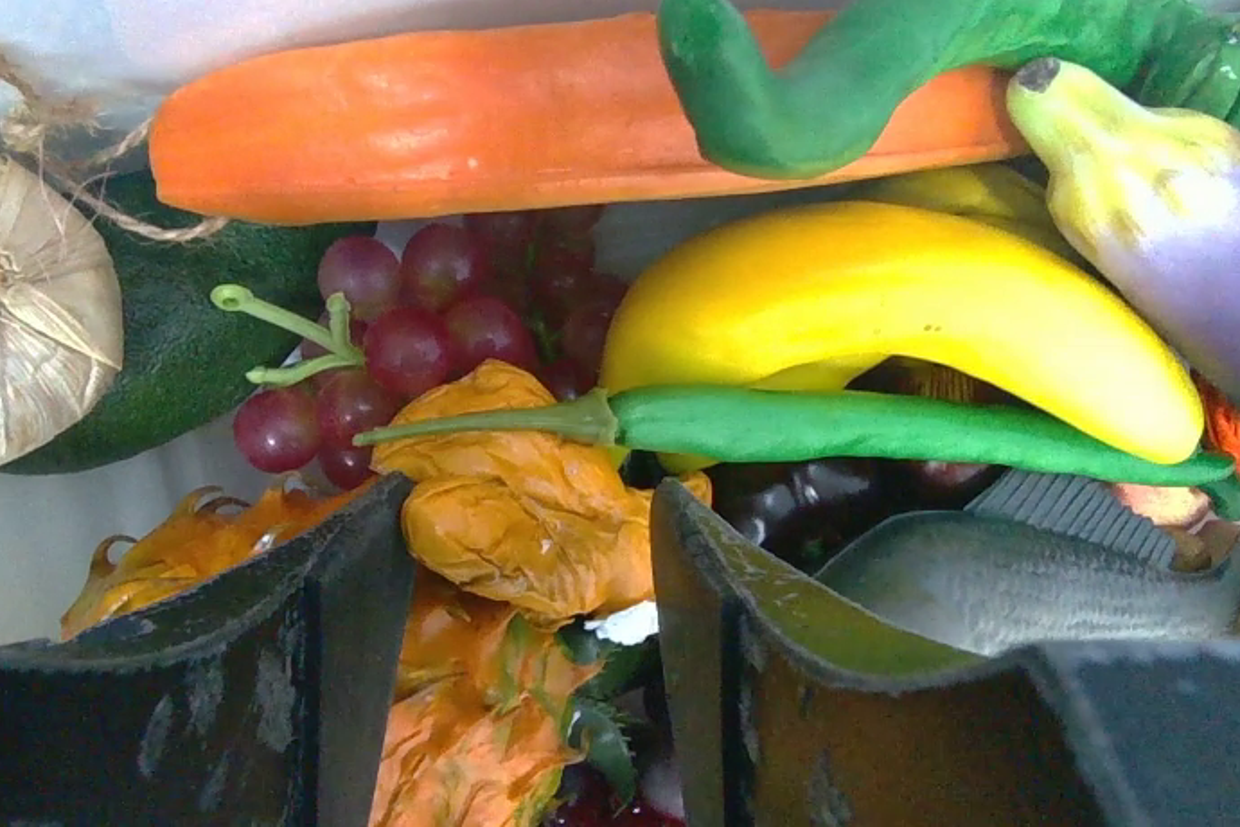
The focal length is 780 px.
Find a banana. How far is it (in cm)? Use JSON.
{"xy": [814, 288], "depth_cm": 15.6}
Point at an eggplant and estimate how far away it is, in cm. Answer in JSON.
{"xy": [1181, 211], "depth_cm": 14.9}
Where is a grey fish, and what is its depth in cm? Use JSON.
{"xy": [1037, 567], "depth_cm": 20.3}
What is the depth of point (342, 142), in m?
0.12
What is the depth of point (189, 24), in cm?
10.6
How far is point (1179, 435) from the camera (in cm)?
18.2
